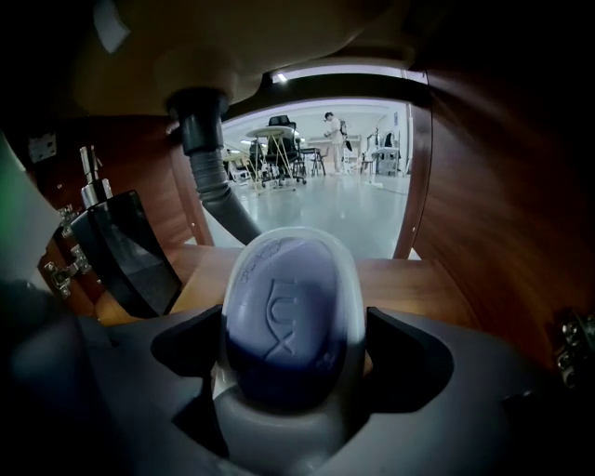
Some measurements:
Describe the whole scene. The view looks out from inside a brown wooden cabinet, with a grey drain hose hanging from above and a black pump dispenser on the left. In front, a purple soap bar marked LUX sits in a pale holder between the gripper's dark fingers. Beyond the cabinet opening is a bright room with tables, chairs and a person standing.
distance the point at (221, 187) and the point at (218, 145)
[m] ~0.040 m
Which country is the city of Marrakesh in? Morocco
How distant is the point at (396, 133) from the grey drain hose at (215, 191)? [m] ~5.497 m
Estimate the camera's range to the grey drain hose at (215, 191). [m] ~0.120 m
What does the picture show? A gripper holds a purple LUX soap bar in a pale holder inside a wooden cabinet under a sink.
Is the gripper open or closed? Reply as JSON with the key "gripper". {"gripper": "closed"}
